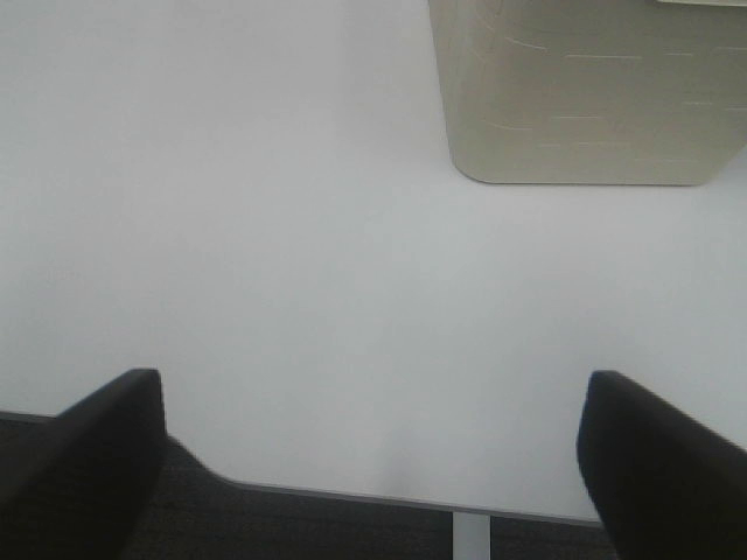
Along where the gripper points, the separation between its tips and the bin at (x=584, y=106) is 25 cm.
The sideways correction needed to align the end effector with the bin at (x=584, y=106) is 13 cm right.
